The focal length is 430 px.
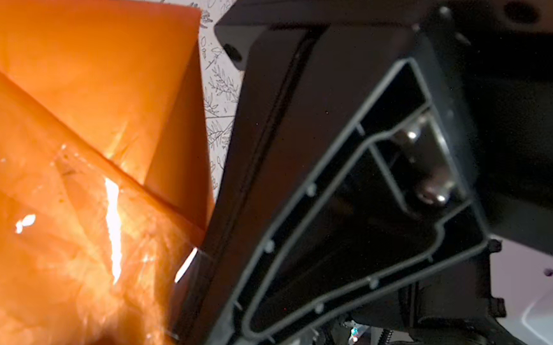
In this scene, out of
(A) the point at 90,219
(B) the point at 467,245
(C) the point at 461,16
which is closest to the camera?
(A) the point at 90,219

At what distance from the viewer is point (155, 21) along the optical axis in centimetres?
9.6

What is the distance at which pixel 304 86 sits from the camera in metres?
0.10

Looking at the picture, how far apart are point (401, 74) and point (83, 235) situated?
0.07 meters

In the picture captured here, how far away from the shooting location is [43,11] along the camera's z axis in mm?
74

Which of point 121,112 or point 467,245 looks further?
point 467,245

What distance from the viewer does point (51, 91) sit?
75 millimetres

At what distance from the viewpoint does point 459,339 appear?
0.42 meters

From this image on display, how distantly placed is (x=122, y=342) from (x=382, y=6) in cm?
8.6

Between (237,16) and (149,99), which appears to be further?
(237,16)

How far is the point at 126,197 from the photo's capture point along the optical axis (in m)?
0.09

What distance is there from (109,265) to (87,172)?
1.9 centimetres

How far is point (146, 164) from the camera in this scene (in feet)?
0.31

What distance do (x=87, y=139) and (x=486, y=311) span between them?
38.3 centimetres

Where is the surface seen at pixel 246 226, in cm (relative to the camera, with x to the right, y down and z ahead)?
(-0.8, 1.1, 9.9)

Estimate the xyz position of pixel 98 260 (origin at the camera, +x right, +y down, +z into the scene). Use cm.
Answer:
(-3.6, 1.7, 8.3)

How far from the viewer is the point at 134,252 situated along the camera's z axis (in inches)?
3.53

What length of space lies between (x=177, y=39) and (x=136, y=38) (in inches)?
0.48

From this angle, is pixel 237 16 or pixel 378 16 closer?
pixel 378 16

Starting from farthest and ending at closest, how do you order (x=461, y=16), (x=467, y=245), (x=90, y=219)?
(x=467, y=245) > (x=461, y=16) > (x=90, y=219)

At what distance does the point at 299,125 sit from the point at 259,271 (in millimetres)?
32

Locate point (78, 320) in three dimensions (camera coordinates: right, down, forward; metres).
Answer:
(-0.038, 0.027, 0.080)

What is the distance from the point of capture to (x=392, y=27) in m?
0.09
